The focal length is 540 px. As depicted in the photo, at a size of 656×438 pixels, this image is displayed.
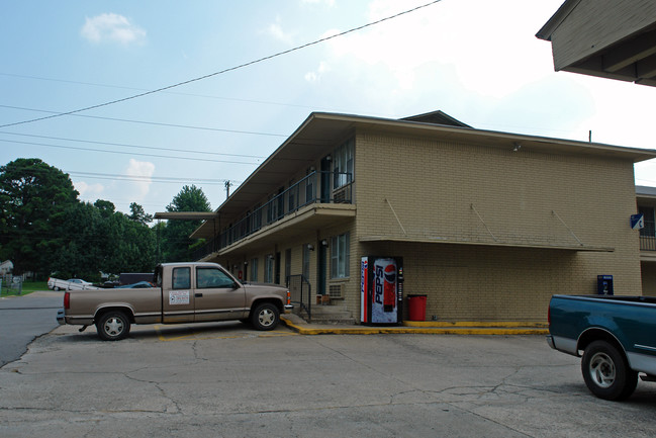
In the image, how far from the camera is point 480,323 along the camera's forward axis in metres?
16.5

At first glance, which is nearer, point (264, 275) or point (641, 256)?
point (641, 256)

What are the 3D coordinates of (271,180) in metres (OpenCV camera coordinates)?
(-2.71, -1.84, 25.91)

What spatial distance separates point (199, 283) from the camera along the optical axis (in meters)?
13.6

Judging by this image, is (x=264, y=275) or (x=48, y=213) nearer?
(x=264, y=275)

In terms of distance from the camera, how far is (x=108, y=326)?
41.7 feet

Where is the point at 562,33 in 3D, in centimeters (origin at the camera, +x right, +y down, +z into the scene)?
(300, -237, 691)

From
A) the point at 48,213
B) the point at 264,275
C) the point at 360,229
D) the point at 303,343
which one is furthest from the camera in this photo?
the point at 48,213

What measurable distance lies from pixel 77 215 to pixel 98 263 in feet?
23.4

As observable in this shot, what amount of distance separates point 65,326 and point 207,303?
252 inches

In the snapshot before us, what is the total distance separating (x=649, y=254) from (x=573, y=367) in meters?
15.5

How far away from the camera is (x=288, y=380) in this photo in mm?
8117

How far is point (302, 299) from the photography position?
56.9 ft

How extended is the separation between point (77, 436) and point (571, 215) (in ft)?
59.1

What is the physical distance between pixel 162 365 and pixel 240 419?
393 centimetres

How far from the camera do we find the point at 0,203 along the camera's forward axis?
7262 centimetres

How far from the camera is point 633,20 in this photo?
5.85m

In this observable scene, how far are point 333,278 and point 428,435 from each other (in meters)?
12.6

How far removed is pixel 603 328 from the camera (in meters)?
7.25

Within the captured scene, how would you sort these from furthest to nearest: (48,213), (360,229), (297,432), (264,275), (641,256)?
(48,213)
(264,275)
(641,256)
(360,229)
(297,432)

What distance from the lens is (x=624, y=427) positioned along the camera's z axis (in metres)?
5.88

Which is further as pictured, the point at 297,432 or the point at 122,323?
the point at 122,323

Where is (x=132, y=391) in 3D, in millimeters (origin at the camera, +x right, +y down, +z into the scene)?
(-2632, 2332, 7289)
